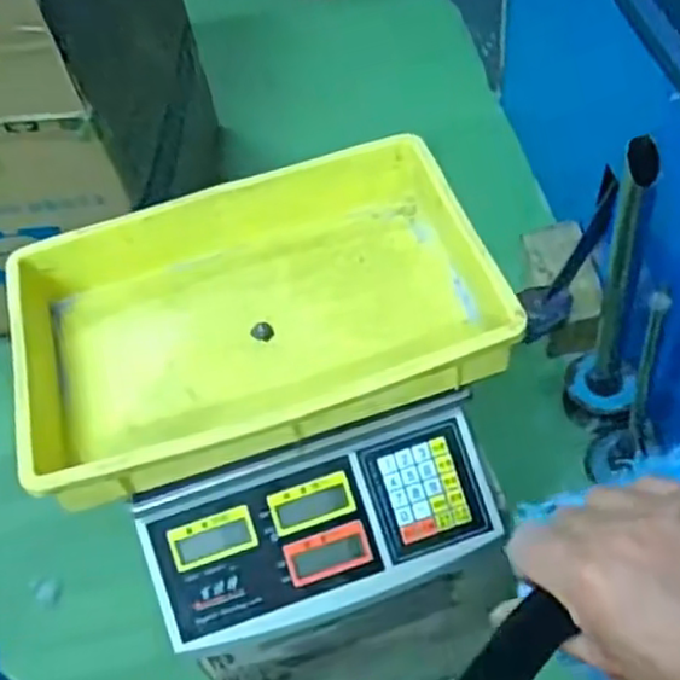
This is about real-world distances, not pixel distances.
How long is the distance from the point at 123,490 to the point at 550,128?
113.7 cm

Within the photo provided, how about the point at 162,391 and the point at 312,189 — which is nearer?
the point at 162,391

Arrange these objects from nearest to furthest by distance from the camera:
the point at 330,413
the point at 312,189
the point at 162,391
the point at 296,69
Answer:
the point at 330,413
the point at 162,391
the point at 312,189
the point at 296,69

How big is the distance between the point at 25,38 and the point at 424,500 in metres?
0.774

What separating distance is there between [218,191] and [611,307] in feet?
1.827

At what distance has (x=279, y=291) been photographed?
2.299 ft

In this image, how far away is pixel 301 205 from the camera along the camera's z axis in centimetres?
72.8

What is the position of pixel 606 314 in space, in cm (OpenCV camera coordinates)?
(33.8, -3.2, 104.7)

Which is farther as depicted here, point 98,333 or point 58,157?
point 58,157

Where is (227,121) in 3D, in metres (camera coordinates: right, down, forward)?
(-0.220, -0.429, 1.653)

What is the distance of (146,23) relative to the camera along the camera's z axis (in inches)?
48.44

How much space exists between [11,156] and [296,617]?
29.42 inches

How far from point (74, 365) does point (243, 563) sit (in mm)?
213

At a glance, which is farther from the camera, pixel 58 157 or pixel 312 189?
pixel 58 157

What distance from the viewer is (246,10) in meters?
2.018

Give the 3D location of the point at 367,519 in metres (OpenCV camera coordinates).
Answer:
(0.021, 0.136, 0.633)

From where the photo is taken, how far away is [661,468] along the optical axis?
420mm

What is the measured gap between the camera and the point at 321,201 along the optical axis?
731 mm

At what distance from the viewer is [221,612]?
2.031 ft

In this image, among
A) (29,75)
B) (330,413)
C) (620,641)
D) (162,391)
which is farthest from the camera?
(29,75)

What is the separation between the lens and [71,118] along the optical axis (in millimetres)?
1064

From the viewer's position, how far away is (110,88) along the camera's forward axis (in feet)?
3.645

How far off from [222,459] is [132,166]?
0.681 metres
